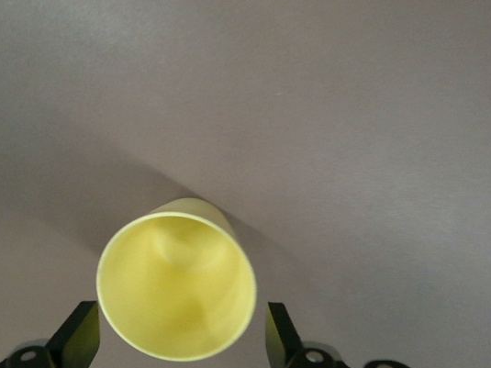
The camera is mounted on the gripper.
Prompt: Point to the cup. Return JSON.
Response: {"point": [176, 288]}

